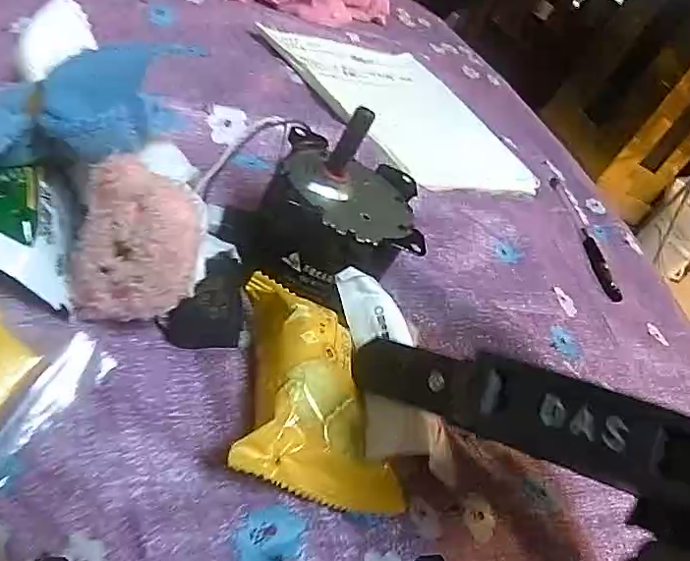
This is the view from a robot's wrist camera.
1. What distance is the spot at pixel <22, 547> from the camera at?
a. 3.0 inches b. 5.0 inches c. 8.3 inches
b. 5.0 inches
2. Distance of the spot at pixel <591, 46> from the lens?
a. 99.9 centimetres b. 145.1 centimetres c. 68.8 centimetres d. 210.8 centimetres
d. 210.8 centimetres
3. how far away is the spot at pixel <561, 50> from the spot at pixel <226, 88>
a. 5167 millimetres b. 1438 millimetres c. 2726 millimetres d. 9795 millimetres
c. 2726 millimetres
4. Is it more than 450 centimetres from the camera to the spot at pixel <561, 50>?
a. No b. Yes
a. No
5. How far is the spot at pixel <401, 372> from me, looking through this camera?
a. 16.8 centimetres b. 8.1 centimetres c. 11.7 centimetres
a. 16.8 centimetres
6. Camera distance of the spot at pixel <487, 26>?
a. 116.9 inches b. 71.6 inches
a. 116.9 inches
